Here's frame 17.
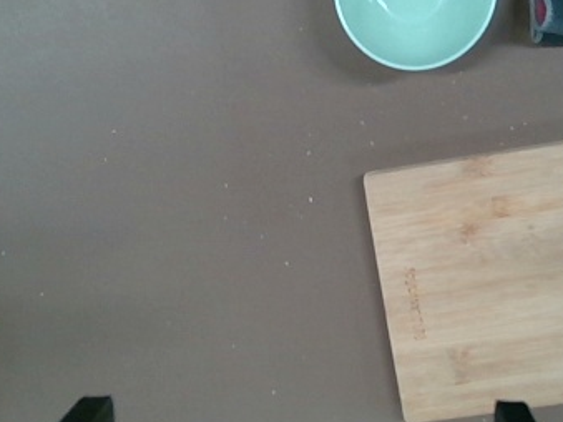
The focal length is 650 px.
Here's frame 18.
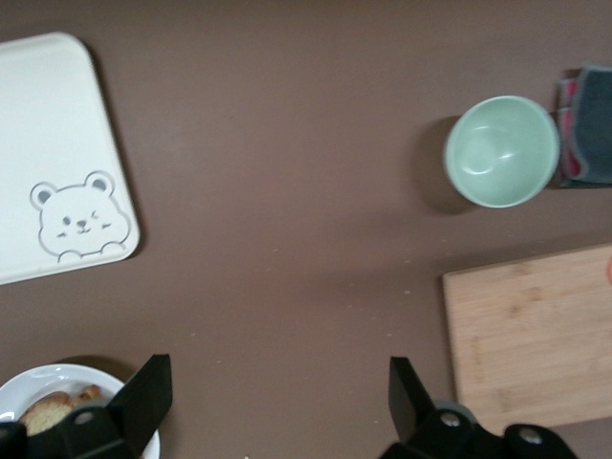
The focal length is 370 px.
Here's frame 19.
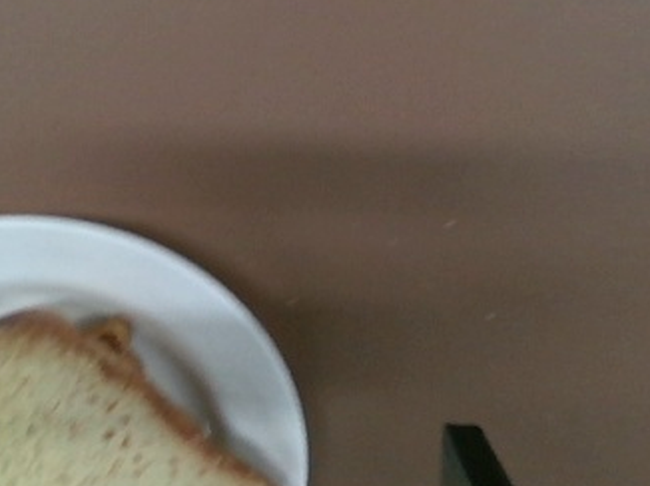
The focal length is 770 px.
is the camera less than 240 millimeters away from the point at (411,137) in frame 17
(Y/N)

N

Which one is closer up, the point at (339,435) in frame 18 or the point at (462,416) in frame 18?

point at (462,416) in frame 18

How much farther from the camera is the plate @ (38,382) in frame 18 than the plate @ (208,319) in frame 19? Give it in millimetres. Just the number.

162

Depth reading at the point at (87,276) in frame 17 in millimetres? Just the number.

611

